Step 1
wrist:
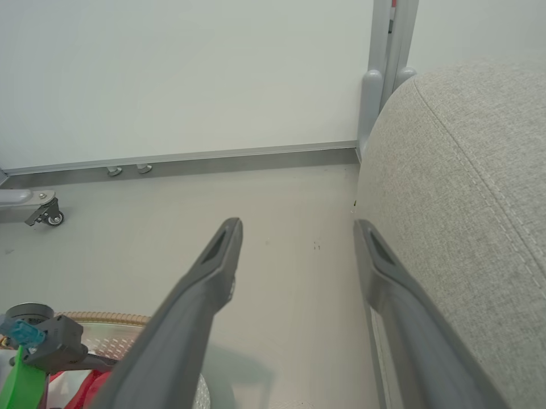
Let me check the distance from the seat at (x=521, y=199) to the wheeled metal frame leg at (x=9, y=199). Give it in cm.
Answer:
85.7
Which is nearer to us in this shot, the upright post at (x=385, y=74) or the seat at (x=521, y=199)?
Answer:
seat
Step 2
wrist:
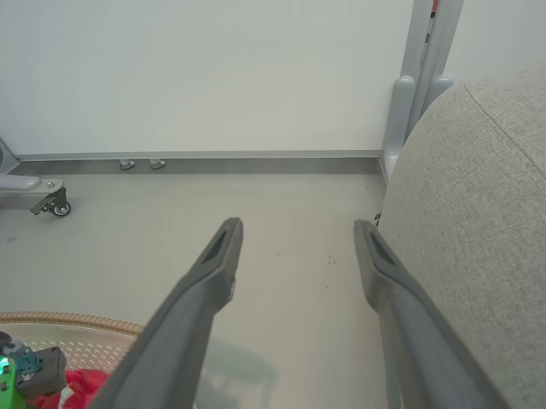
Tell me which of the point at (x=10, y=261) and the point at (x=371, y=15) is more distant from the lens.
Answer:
point at (x=10, y=261)
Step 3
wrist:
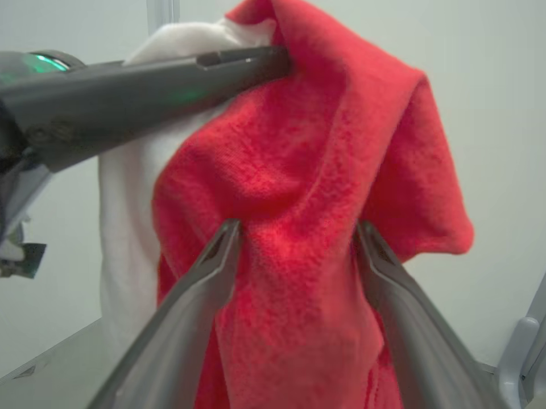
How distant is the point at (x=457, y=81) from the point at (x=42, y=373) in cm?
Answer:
107.4
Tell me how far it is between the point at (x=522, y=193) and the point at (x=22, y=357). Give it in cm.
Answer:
102.6
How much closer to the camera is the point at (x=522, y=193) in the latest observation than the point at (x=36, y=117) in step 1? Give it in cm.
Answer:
12.9
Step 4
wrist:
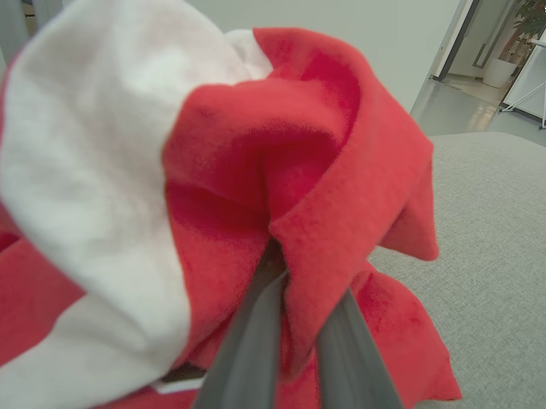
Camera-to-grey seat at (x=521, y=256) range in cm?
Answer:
22.6
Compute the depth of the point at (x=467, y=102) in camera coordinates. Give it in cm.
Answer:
274.1
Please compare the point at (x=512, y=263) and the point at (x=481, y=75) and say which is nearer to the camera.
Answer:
point at (x=512, y=263)
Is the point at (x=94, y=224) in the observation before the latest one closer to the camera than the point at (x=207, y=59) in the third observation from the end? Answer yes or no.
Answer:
no
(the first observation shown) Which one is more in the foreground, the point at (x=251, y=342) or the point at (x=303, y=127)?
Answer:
point at (x=251, y=342)
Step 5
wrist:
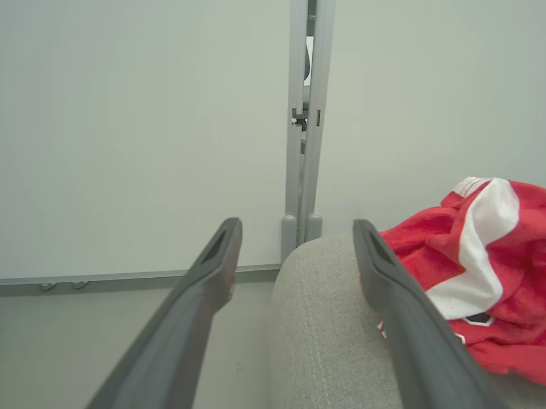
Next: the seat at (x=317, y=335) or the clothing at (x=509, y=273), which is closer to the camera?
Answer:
clothing
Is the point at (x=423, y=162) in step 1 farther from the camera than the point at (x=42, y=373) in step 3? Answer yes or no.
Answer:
no
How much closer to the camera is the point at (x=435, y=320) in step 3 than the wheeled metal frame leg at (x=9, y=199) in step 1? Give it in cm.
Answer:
55.1
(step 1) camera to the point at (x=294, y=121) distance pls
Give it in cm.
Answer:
60.0
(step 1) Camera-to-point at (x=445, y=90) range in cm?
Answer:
23.2
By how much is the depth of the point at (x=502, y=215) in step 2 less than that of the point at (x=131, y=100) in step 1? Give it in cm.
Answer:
43.4
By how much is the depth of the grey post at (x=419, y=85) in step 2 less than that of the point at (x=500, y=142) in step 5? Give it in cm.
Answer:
16.0
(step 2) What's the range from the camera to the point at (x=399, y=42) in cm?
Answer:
44.3
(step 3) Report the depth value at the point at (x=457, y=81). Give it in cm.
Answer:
48.6
